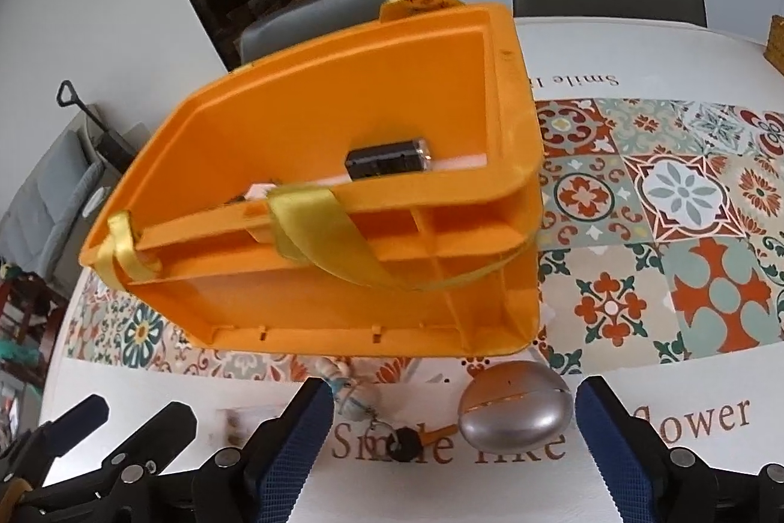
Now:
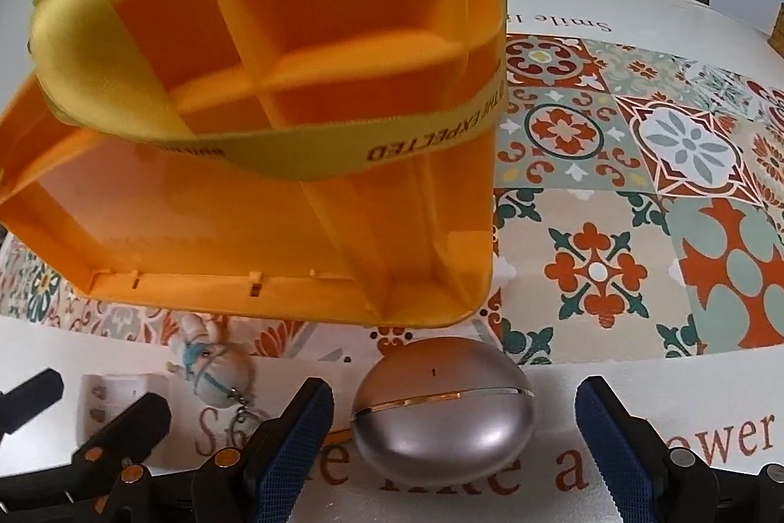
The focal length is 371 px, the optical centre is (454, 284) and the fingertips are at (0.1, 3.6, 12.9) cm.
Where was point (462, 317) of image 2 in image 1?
[522, 347]
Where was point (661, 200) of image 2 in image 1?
[658, 246]
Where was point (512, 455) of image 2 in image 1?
[559, 431]
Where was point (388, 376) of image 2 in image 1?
[479, 389]
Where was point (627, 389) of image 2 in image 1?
[631, 388]
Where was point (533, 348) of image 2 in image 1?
[569, 364]
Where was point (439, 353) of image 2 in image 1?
[511, 371]
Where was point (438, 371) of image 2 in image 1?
[511, 383]
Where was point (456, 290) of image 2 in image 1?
[517, 330]
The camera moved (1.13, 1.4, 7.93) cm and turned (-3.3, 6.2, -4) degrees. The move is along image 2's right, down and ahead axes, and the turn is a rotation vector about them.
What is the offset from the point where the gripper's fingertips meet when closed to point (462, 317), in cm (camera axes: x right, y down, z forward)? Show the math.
Match in image 1: (522, 347)
Lens distortion: too large to triangulate
Depth by eye ≈ 13.9 cm
Right of the camera = (x − centre x) × depth / focal length = (462 − 454) × 13.9 / 371 = 0.3 cm
Down from the camera = (y − centre y) × depth / focal length = (317 − 284) × 13.9 / 371 = 1.2 cm
Offset = (right, down, depth) − fingertips = (0.3, 1.2, 13.9) − (0.1, 3.6, 12.9) = (0.2, -2.4, 1.0) cm
Between the fingers? no
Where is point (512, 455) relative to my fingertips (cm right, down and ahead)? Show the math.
Match in image 1: (559, 431)
Lens distortion: too large to triangulate
Depth by eye ≈ 11.1 cm
Right of the camera ≈ 1.9 cm
Down from the camera ≈ 5.6 cm
Offset = (right, down, depth) − fingertips = (1.9, 5.6, 11.1) − (0.1, 3.6, 12.9) = (1.8, 2.0, -1.8) cm
Between the fingers? maybe
